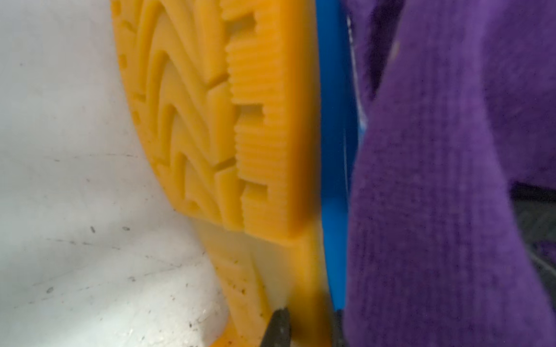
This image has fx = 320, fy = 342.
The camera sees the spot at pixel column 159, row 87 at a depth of 9.7 centimetres.
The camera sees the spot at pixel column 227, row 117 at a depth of 7.4 centimetres.
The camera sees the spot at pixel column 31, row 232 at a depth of 11.2 centimetres.
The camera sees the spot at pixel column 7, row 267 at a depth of 11.0 centimetres.
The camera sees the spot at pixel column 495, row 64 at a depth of 5.3 centimetres.
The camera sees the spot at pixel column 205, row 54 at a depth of 7.0 centimetres.
